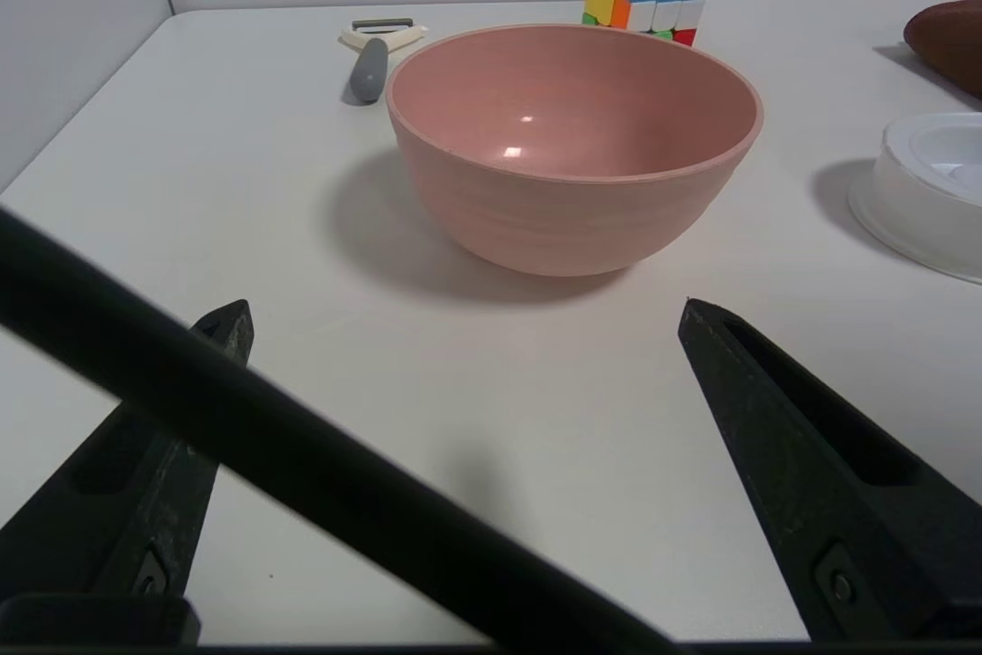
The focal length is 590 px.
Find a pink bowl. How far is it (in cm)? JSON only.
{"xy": [576, 128], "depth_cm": 30.8}
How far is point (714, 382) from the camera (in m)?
0.11
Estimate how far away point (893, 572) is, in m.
0.07
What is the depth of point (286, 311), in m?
0.26
